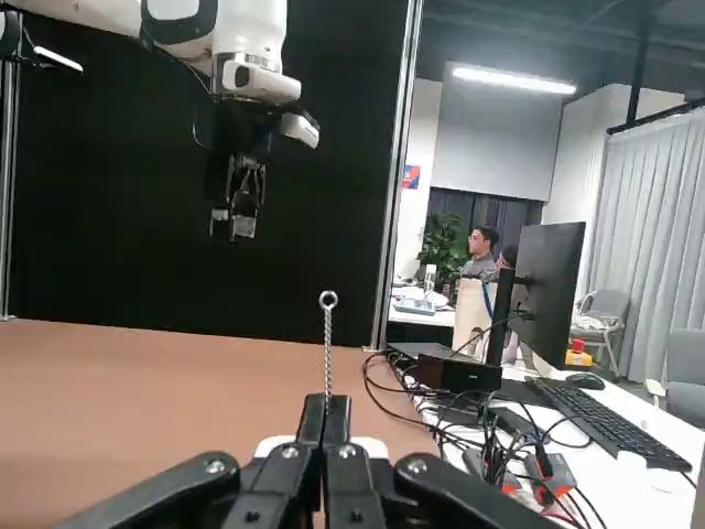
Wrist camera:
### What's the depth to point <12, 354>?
0.983 m

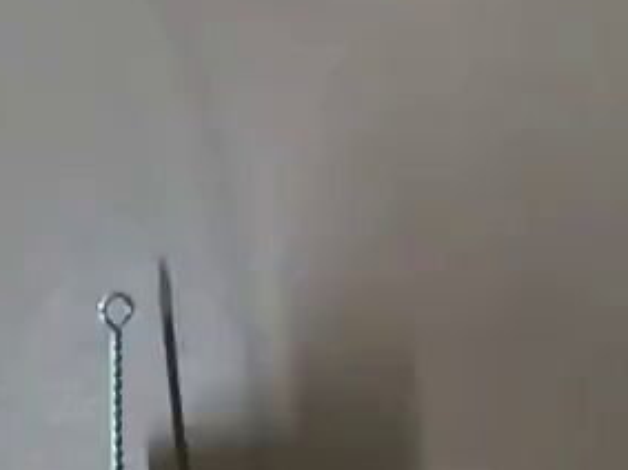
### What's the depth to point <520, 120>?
0.130 m

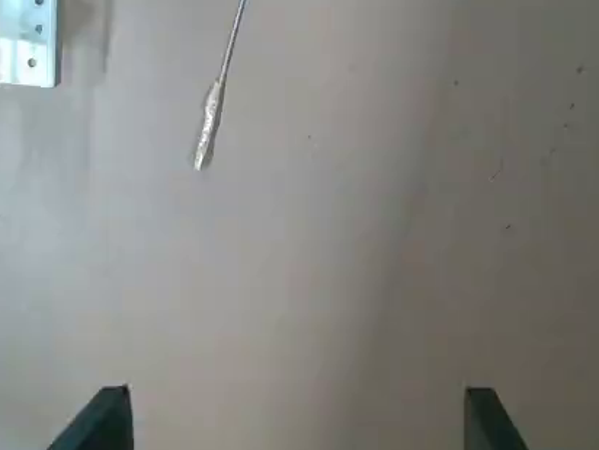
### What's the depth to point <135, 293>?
0.628 m

